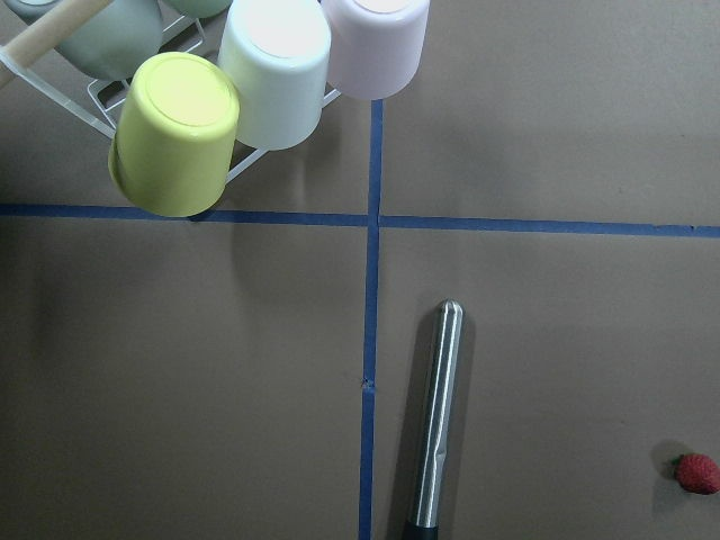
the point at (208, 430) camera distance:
42 centimetres
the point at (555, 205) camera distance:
43 centimetres
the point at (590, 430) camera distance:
42 centimetres
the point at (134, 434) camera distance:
42 centimetres
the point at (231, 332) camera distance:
43 centimetres
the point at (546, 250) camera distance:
43 centimetres
